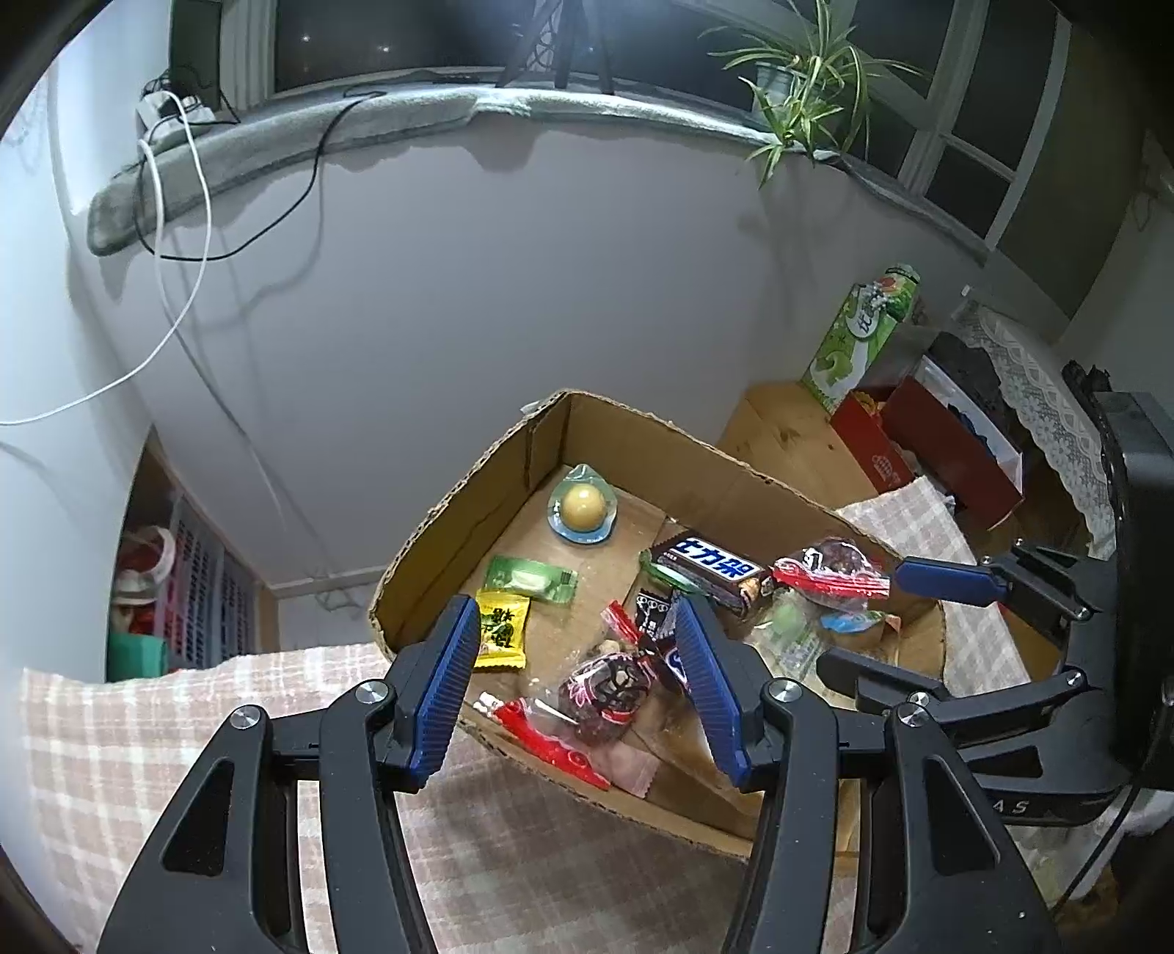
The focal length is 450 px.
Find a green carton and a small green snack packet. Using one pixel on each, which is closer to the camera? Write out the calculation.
Green carton: at (870, 312), depth ≈ 61.9 cm
Small green snack packet: at (511, 574), depth ≈ 22.5 cm
Compare the depths: 22.5 < 61.9
Answer: small green snack packet
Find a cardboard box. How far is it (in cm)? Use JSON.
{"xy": [662, 475], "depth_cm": 25.5}
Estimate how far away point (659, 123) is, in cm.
35.6
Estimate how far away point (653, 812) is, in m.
0.150
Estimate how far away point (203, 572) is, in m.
0.531
